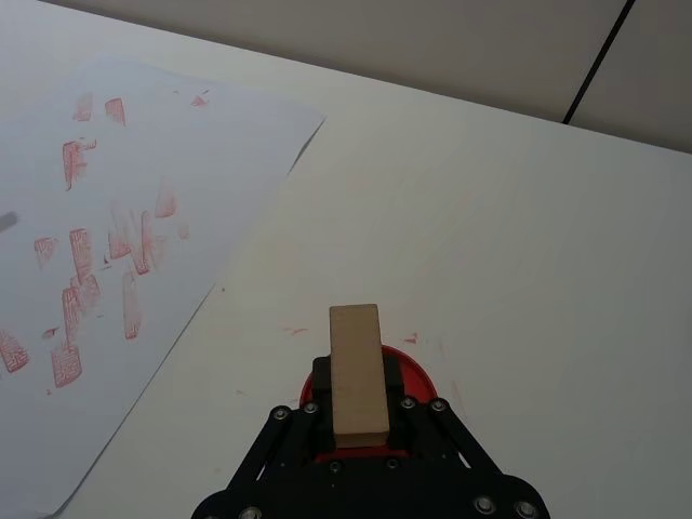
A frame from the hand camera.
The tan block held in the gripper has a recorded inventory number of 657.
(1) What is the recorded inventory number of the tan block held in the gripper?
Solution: Inventory number 657.
(2) From this vantage point, how far off is the surface at (78, 102)? Use a full sentence.
Solution: Relative to the camera, the surface at (78, 102) sits at a depth of 0.319m.
(3) Any idea how far the bench at pixel (520, 250) is from the surface at (551, 284)? Use a full sentence.
Solution: The bench at pixel (520, 250) and the surface at (551, 284) are 0.028m apart.
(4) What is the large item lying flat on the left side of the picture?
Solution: It is a white sheet of paper bearing red marks.
(5) From where the camera sits, does the paper at pixel (142, 238) lie nearer than the surface at (481, 492)?
Solution: No.
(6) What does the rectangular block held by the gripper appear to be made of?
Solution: It appears to be wood.
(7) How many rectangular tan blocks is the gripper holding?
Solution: The gripper is holding one tan block.
(8) Say which is nearer to the lens: the stamp at pixel (358, 372) or the bench at pixel (520, 250). Use a full sentence.
Solution: From the camera's viewpoint, the closer of the stamp at pixel (358, 372) and the bench at pixel (520, 250) is the stamp.
